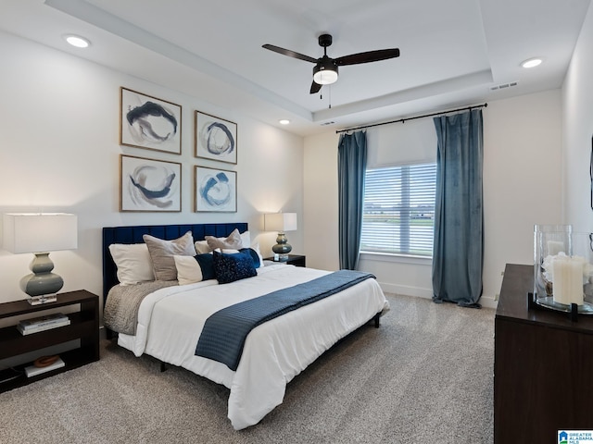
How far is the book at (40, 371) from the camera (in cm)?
244.7
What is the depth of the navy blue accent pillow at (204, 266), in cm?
311.5
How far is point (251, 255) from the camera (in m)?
3.693
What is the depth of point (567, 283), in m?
1.322
